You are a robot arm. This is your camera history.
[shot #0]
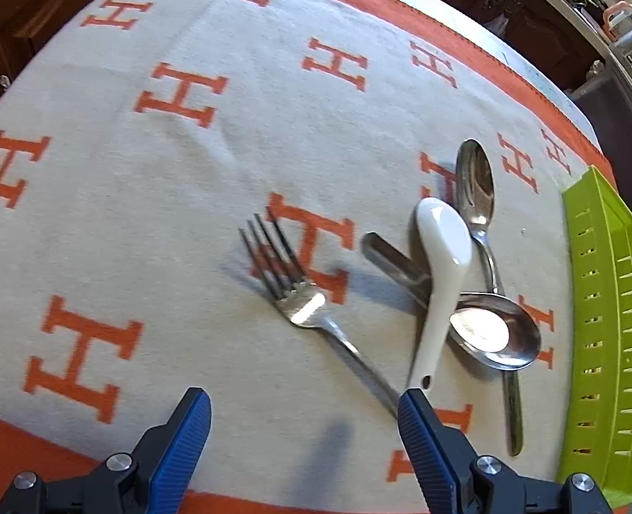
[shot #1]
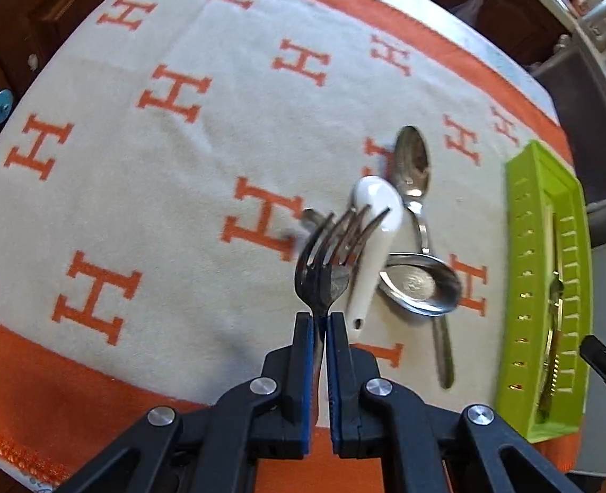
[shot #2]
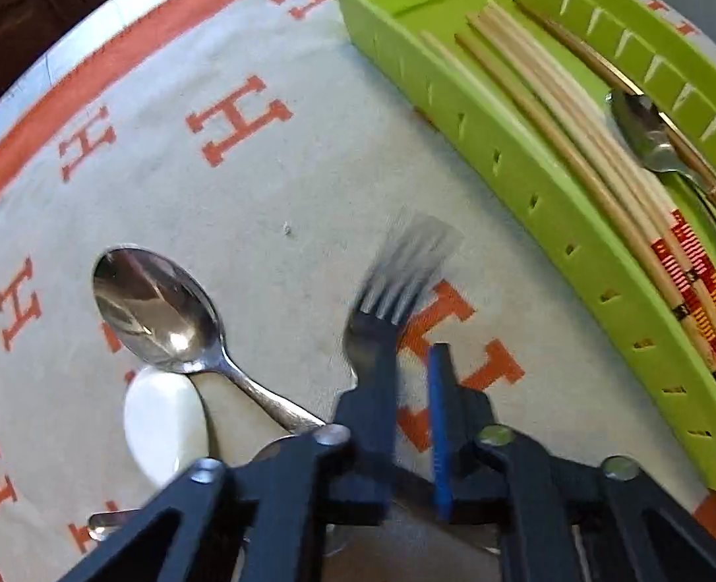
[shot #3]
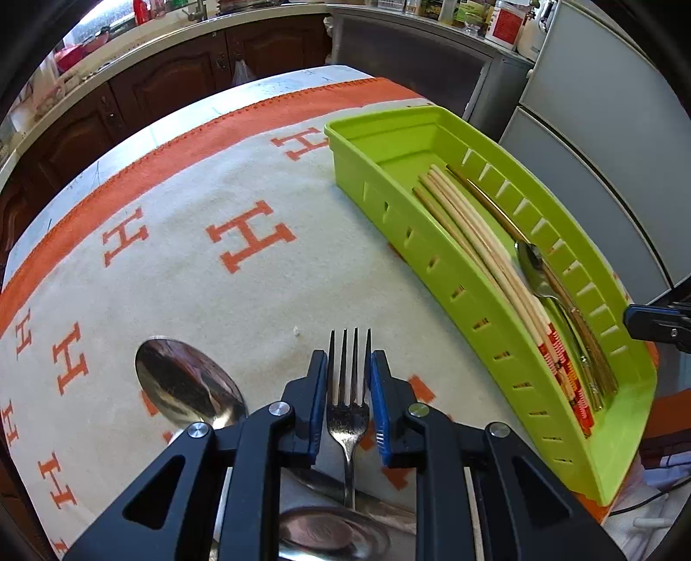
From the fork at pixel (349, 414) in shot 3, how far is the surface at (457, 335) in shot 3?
7.6 cm
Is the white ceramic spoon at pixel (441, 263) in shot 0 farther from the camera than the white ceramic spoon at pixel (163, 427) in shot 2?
yes
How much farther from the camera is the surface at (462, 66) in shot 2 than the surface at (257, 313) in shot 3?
2.8 cm
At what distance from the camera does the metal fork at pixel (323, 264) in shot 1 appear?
13.5 cm
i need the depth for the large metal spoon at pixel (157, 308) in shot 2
14.5 cm
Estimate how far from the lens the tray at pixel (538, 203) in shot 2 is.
12.4 cm
